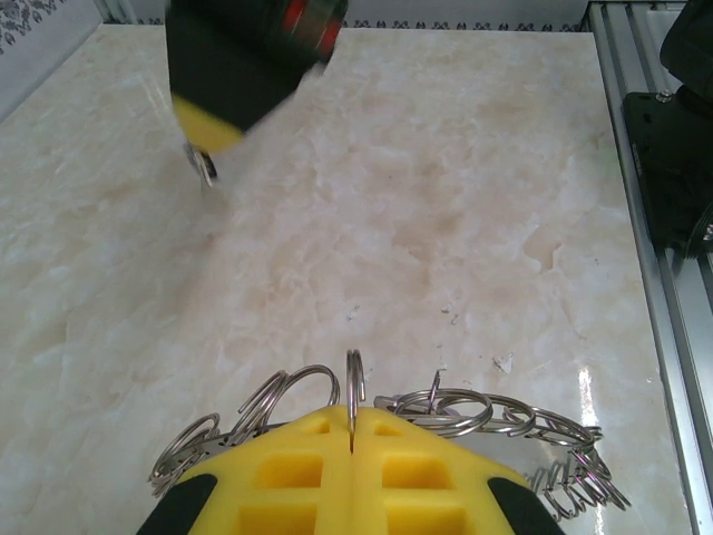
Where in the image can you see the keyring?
[504,420]

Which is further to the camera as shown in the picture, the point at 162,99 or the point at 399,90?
the point at 162,99

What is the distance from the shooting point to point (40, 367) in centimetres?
33.6

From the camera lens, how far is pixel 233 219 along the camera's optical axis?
408 mm

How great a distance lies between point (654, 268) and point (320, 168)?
30.2 cm

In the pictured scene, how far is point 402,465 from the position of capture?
2.85 inches

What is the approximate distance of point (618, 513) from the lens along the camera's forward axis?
0.812ft

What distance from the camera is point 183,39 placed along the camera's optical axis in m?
0.18

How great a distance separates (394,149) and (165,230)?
23.6 centimetres

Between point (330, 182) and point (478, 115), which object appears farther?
point (478, 115)

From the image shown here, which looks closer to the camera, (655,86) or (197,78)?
(197,78)

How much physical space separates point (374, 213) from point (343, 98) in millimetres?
183

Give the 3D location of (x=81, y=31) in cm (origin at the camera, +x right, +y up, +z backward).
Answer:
(-41.2, 36.9, -66.7)

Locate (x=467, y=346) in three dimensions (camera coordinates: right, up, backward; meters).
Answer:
(0.085, -0.054, -0.315)

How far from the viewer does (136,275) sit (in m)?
0.38

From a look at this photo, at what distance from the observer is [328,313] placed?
341mm

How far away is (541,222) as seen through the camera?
373 millimetres

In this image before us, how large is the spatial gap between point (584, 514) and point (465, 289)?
16.3cm
